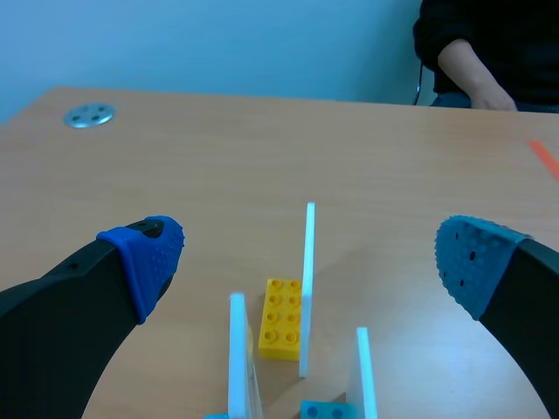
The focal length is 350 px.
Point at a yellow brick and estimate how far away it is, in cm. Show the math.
Location: (280, 326)
Edge pixels: (278, 359), (281, 280)
Apparent size = √((281 - 278)² + (359 - 280)²) = 79 px
Actual size ≈ 6.3 cm
Depth = focal length × actual size / apparent size = 350 × 6.3 / 79 = 27.9 cm
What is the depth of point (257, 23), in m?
0.811
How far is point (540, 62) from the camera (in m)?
0.754
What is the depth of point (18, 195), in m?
0.406
